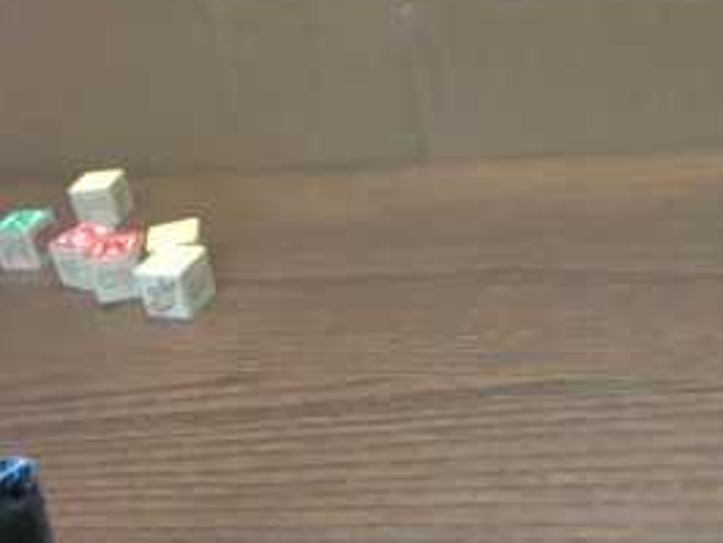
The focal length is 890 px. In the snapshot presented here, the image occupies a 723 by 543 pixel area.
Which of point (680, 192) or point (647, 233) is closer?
point (647, 233)

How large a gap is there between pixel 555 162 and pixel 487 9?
0.389ft

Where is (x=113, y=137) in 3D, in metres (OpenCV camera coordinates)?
(-0.196, -0.109, 0.731)

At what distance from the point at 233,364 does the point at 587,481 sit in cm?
20.0

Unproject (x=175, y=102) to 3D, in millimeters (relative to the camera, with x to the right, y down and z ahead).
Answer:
(-140, -131, 693)

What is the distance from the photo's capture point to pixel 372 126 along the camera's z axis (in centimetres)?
65.1

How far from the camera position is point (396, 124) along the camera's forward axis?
0.644 metres

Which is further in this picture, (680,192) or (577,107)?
(577,107)

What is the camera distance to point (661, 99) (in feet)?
1.886

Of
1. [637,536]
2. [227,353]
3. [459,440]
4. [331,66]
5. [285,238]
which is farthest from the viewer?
[331,66]

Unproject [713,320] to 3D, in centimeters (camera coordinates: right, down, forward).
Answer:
(17.4, 2.4, 42.3)

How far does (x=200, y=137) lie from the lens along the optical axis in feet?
2.313

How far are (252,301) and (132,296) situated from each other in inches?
3.04

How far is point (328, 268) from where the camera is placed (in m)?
0.542

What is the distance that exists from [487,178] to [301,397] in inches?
9.51

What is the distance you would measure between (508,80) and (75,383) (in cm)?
33.3

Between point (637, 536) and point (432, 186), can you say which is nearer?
point (637, 536)

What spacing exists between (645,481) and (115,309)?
33.1 cm

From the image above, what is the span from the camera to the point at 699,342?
0.410m

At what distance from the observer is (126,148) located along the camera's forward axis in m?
0.732

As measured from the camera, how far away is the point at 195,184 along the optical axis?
699 millimetres

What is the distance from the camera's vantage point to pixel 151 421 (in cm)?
44.3

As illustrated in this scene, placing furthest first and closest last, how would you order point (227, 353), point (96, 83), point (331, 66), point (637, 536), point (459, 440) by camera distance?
point (96, 83)
point (331, 66)
point (227, 353)
point (459, 440)
point (637, 536)
